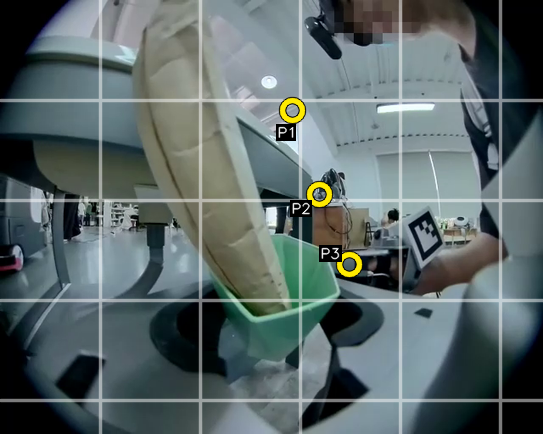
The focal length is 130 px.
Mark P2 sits 1058 millimetres from the camera.
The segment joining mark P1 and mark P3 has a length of 6135 millimetres.
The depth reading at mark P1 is 4330 millimetres.
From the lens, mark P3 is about 137 millimetres away.
